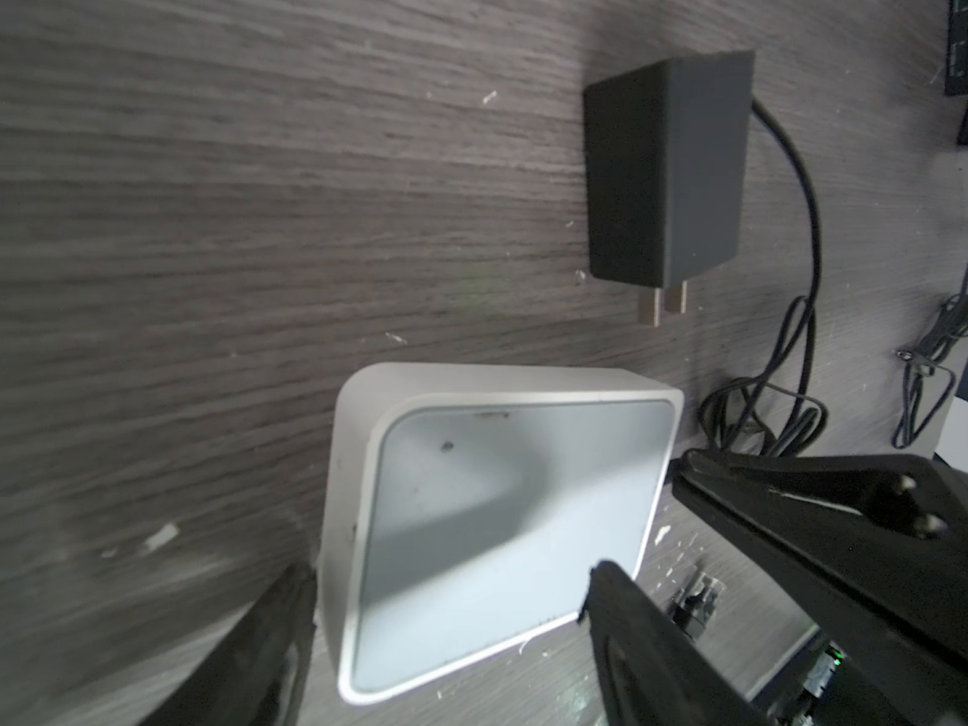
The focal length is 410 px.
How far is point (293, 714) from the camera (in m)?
0.084
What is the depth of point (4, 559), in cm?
7.2
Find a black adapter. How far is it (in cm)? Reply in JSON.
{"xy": [665, 114], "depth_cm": 9.4}
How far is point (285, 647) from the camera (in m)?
0.079
